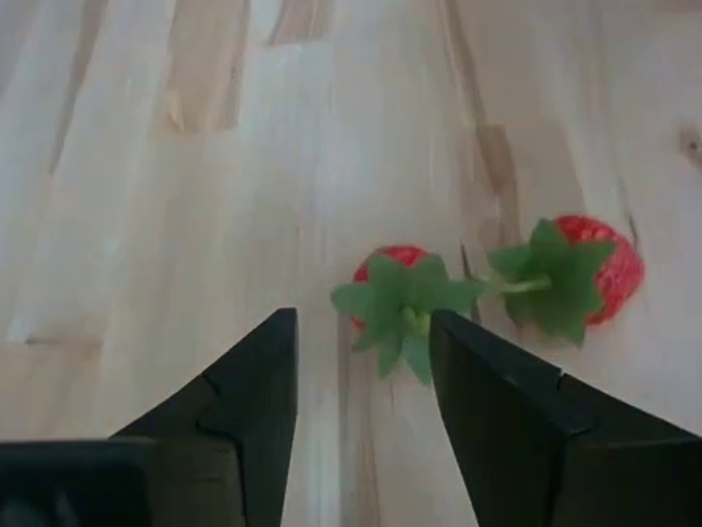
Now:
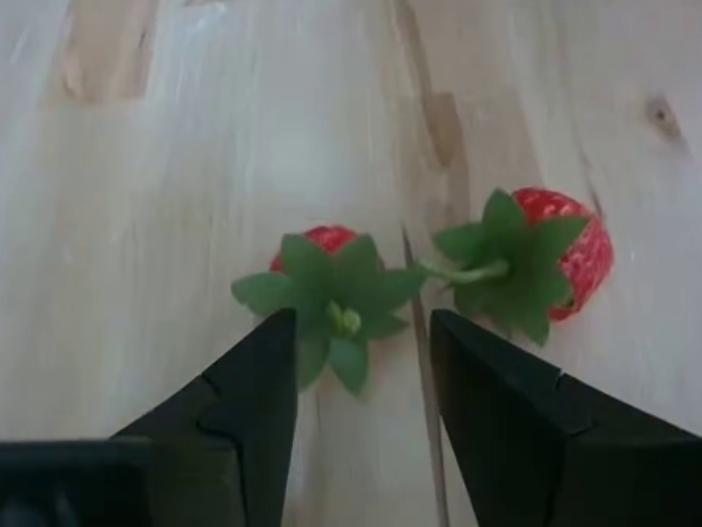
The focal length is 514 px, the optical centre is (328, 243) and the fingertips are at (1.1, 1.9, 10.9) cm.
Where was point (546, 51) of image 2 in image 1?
[589, 86]
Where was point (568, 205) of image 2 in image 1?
[603, 231]
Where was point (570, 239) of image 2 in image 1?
[604, 259]
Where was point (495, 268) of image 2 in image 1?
[539, 282]
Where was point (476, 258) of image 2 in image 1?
[523, 274]
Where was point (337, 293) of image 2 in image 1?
[412, 300]
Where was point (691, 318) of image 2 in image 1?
out of view
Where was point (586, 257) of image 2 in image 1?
[617, 274]
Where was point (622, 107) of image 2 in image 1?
[657, 138]
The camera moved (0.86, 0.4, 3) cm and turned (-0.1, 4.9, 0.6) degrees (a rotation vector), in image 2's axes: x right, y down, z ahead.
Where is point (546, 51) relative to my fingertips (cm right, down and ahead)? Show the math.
In image 1: (589, 86)
Lens distortion: small
Without the rotation = (589, 86) rotated by (0.1, -4.9, -0.6) degrees = (534, 89)
Disparity in y = 89 - 51 = 38 px
Pixels from centre = 89 - 243 = -154 px
Depth = (focal length * move down - pixels from centre * move ahead) / disparity = (514 * 0.4 - (-154) * 3) / 38 = (205.6 - (-462)) / 38 = 667.6 / 38 = 17.6 cm
Right of the camera ~ 7.6 cm
Down from the camera ~ -6.7 cm
From the fingertips = (right, down, depth) - fingertips = (7.6, -6.7, 17.6) - (1.1, 1.9, 10.9) = (6.5, -8.6, 6.7) cm
If I closed now, would that point be between the fingertips? no
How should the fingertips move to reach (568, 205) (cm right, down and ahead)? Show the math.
In image 1: (603, 231)
Lens distortion: small
Without the rotation = (603, 231) rotated by (0.1, -4.9, -0.6) degrees = (549, 228)
Disparity in y = 228 - 205 = 23 px
Pixels from centre = 228 - 243 = -15 px
Depth = (focal length * move down - pixels from centre * move ahead) / disparity = (514 * 0.4 - (-15) * 3) / 23 = (205.6 - (-45)) / 23 = 250.6 / 23 = 10.9 cm
Right of the camera = (x - centre x) * depth / focal length = (568 - 328) * 10.9 / 514 = 5.1 cm
Down from the camera = (y - centre y) * depth / focal length = (205 - 243) * 10.9 / 514 = -0.8 cm
From the fingertips = (right, down, depth) - fingertips = (5.1, -0.8, 10.9) - (1.1, 1.9, 10.9) = (4.0, -2.7, 0.0) cm
If I closed now, would that point be between the fingertips? no
